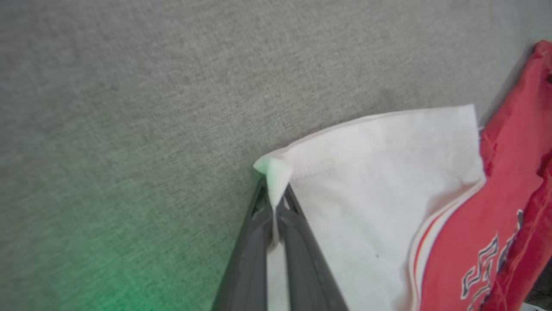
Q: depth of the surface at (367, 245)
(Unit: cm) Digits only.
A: 13
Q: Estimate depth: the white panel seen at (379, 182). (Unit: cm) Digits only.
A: 13
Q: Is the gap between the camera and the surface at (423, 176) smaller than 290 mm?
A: yep
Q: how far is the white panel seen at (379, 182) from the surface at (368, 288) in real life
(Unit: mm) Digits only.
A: 67
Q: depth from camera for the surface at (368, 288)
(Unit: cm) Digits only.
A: 13
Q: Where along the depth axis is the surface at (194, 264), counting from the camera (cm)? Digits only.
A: 10
